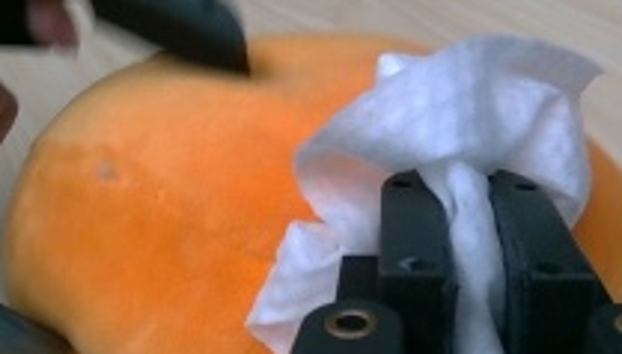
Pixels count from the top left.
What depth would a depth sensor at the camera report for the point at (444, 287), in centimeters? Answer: The depth is 7 cm.
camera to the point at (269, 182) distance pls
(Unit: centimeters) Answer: 11 cm.
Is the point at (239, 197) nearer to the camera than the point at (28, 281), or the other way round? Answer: The nearer one is the point at (239, 197).
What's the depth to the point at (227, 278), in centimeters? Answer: Estimated at 10 cm.
